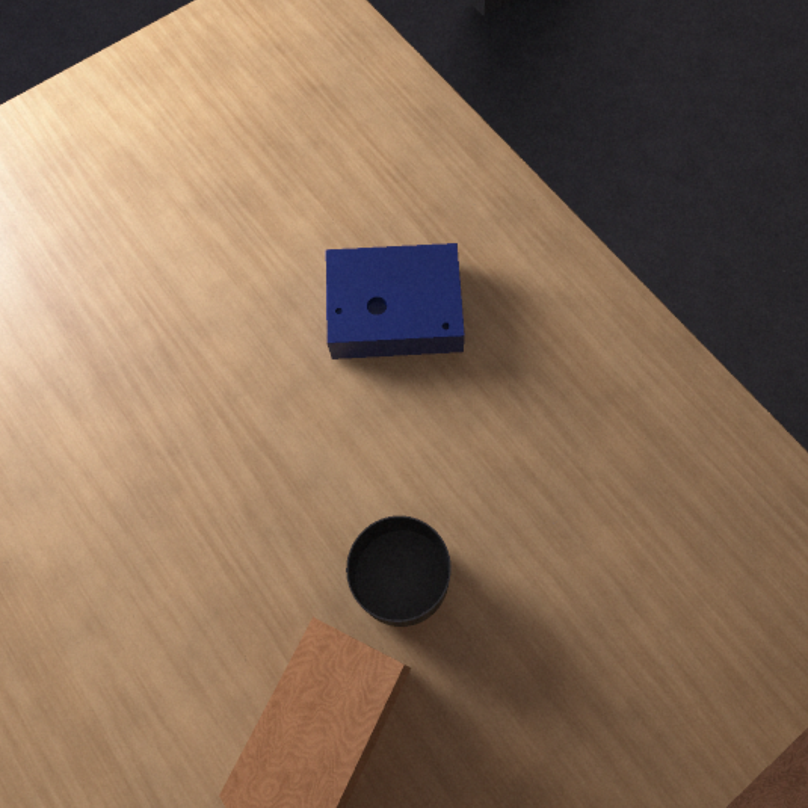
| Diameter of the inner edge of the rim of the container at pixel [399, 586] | 3.2 inches |
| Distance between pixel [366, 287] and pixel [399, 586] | 11.0 inches |
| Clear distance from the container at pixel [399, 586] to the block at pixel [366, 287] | 6.7 inches |
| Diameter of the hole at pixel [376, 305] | 0.8 inches |
